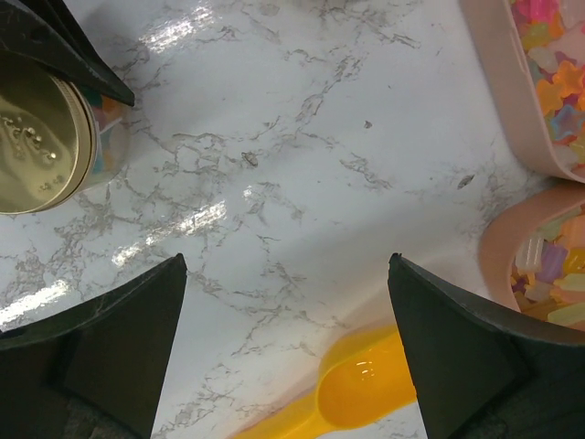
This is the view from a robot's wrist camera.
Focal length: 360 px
depth of the jar @ <41, 151>: 17.5 centimetres
the spot at <355, 205> distance from lens: 25.3 centimetres
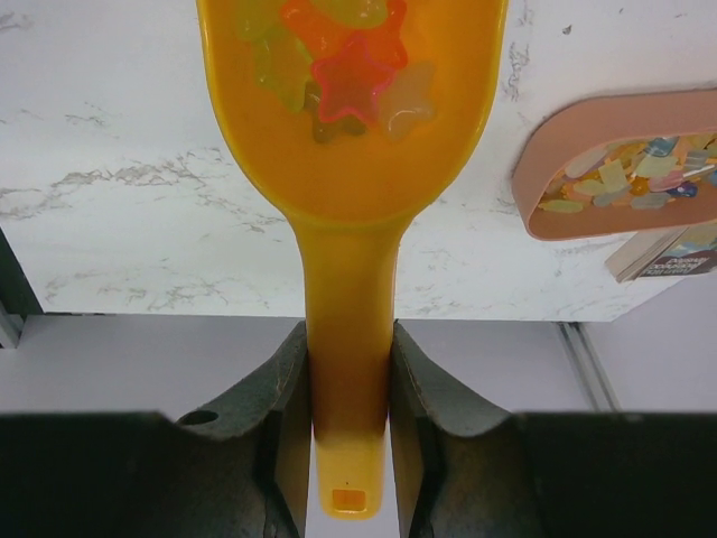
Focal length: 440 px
depth of the spot at <303, 401>: 9.8 centimetres
the spot at <227, 371> distance from lens: 48.8 centimetres
